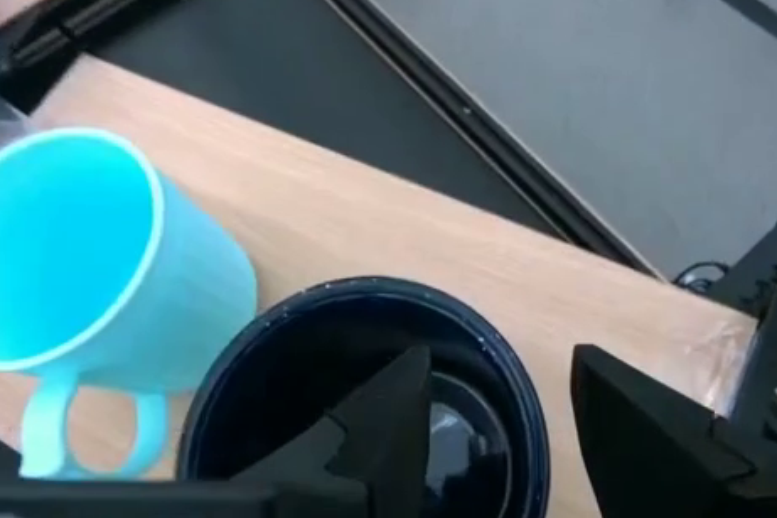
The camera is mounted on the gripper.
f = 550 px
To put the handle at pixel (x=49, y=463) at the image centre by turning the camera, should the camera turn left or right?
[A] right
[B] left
B
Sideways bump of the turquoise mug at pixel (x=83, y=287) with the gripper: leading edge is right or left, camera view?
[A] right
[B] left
B
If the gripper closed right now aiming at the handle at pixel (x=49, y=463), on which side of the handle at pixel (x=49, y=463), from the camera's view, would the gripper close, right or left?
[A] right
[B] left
A
